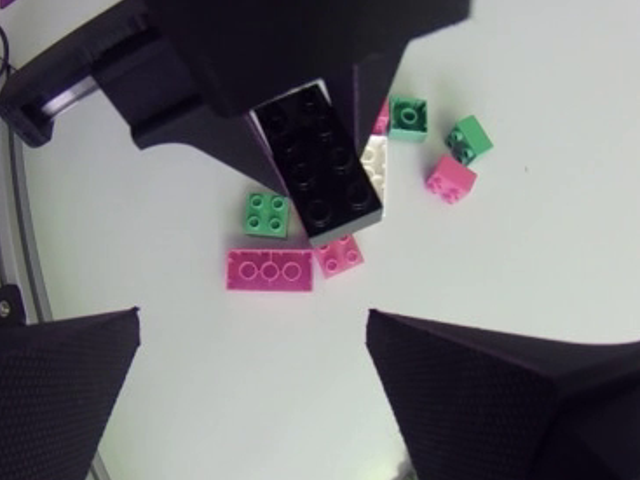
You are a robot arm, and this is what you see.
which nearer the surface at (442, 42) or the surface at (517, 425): The surface at (517, 425).
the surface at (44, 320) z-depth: 285 millimeters.
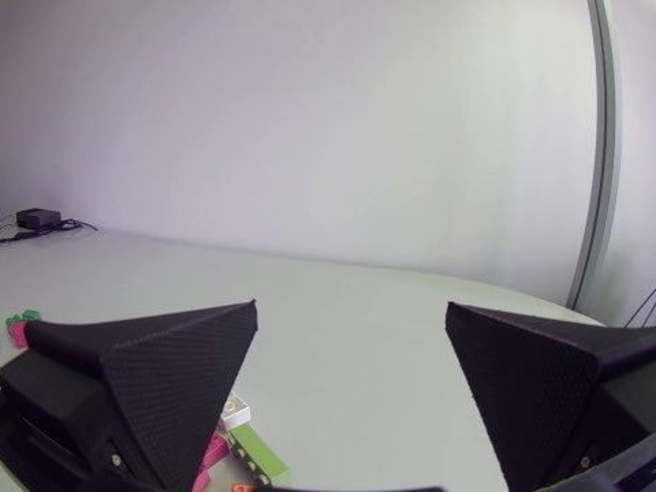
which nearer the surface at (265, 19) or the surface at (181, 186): The surface at (265, 19).
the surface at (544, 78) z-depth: 620 millimeters.
